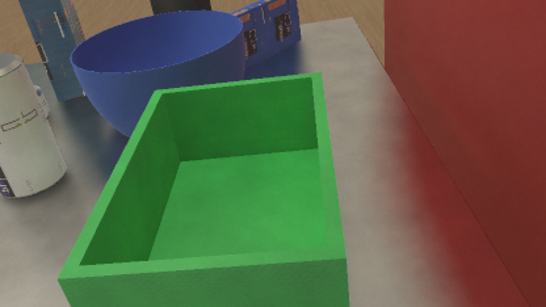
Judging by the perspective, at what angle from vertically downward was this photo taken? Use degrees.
Approx. 58°.
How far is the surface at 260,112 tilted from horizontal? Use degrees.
Approx. 90°.
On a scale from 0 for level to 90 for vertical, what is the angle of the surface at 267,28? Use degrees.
Approx. 90°.
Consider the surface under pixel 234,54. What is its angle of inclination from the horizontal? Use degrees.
Approx. 86°.
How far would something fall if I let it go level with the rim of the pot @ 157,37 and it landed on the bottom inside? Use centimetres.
Approx. 8.5 cm.
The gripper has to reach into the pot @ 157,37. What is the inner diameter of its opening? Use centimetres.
Approx. 18.5 cm.
